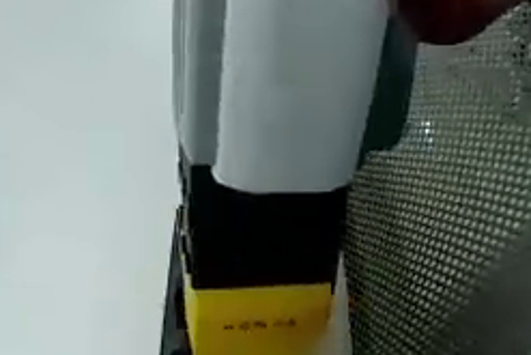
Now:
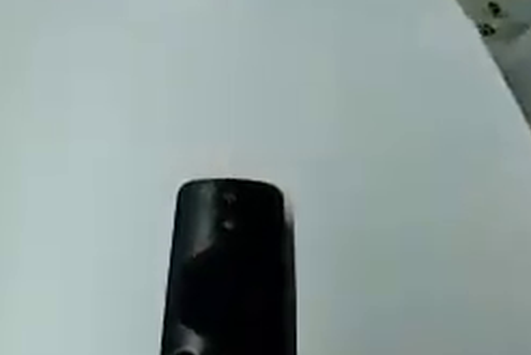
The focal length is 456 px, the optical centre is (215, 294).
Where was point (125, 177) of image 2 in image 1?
out of view
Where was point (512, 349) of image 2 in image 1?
hidden
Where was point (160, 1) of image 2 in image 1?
[12, 53]
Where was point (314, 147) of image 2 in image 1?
[60, 151]
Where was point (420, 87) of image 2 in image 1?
hidden
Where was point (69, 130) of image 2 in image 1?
out of view
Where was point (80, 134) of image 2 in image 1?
out of view
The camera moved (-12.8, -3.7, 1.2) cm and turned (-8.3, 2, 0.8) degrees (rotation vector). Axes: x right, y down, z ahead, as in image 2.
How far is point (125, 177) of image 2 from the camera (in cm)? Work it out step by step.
In image 1: out of view, so can't triangulate
Estimated depth ≈ 17.5 cm
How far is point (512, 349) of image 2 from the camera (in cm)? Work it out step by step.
In image 1: hidden, so can't triangulate
Estimated depth ≈ 14.7 cm
